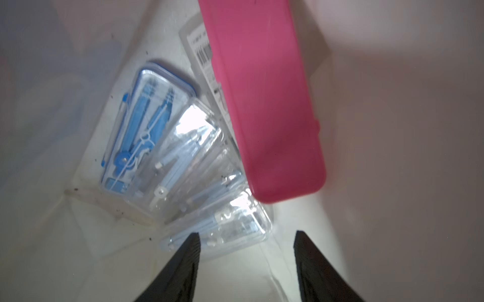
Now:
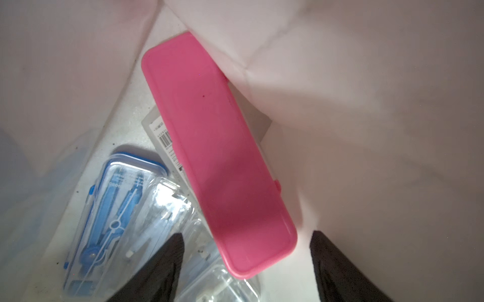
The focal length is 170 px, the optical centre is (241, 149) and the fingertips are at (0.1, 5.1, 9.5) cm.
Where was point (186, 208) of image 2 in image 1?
[215, 134]
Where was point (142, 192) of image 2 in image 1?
[172, 110]
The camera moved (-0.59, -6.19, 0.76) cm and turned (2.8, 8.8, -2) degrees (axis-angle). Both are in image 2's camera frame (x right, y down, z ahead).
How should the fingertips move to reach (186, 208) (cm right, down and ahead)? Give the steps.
Same point in image 1: (215, 134)
Lens distortion: small
With the camera's turn undone = (215, 134) rotated by (-2.8, -8.8, 2) degrees = (188, 141)
Shift in y = 141 − 208 = -67 px
Pixels from centre = 141 − 149 = -8 px
Depth = (focal length × move down − pixels from centre × move ahead) ÷ shift = (170 × (-6.19) − (-8) × 0.76) ÷ (-67) = (-1052.3 − (-6.08)) ÷ (-67) = -1046.22 ÷ (-67) = 15.6 cm
Right of the camera ≈ -5.1 cm
Down from the camera ≈ 5.0 cm
Offset = (right, down, depth) − fingertips = (-5.1, 5.0, 15.6) − (0.1, 5.1, 9.5) = (-5.2, -0.1, 6.1) cm
Between the fingers? no
